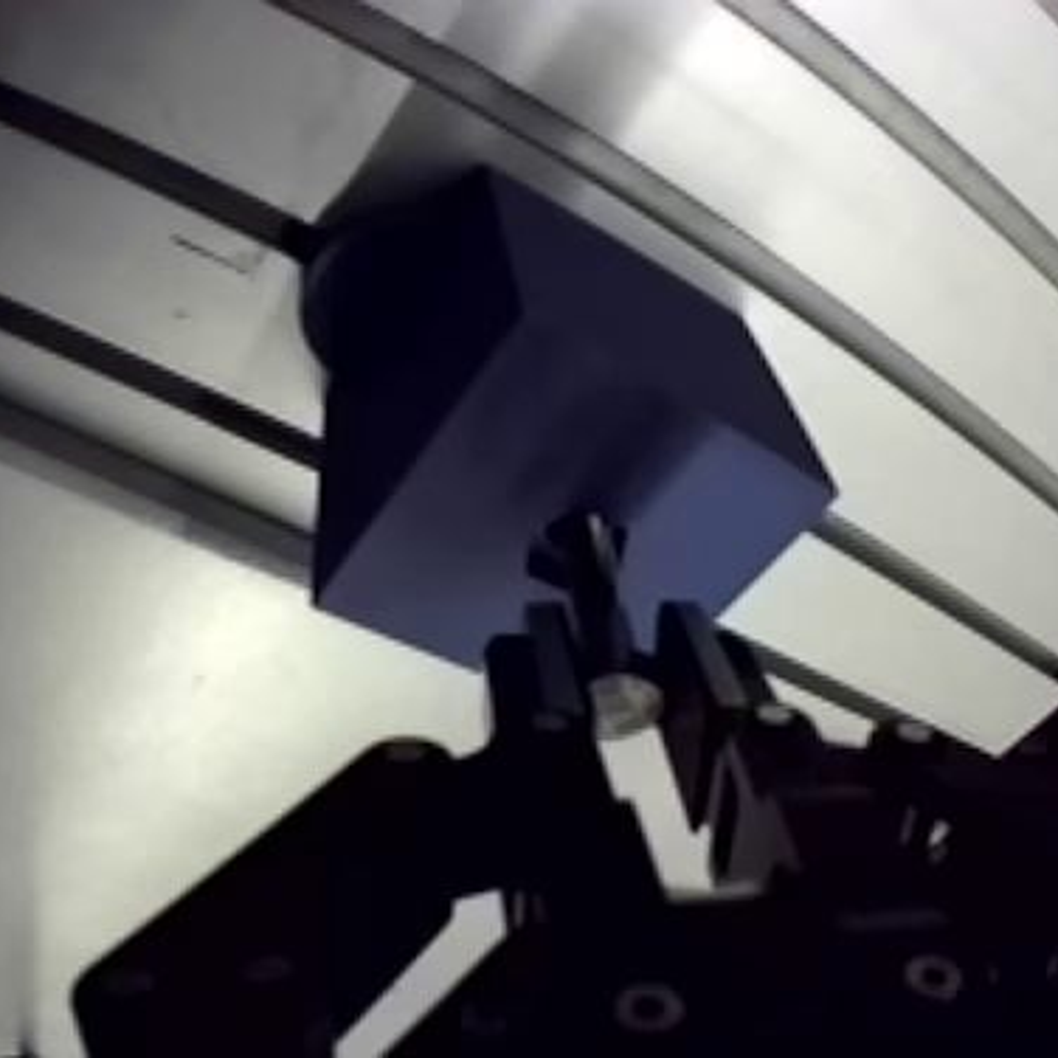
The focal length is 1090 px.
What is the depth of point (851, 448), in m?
0.274
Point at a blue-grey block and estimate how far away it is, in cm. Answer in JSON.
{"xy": [555, 386], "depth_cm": 17.8}
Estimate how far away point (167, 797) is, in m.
0.342
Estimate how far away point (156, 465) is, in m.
0.275
